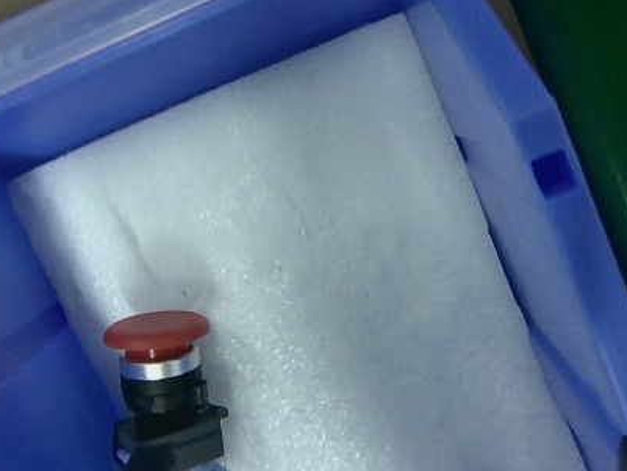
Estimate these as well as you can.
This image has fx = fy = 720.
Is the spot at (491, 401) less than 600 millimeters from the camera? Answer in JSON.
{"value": true}
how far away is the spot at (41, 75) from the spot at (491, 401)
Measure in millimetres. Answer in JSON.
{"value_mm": 205}
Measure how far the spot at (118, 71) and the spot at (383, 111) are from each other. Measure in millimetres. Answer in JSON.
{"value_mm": 96}
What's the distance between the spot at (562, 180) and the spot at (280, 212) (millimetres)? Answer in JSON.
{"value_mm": 132}
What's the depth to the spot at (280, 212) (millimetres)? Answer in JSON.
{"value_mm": 279}
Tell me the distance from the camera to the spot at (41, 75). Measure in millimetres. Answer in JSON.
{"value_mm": 241}
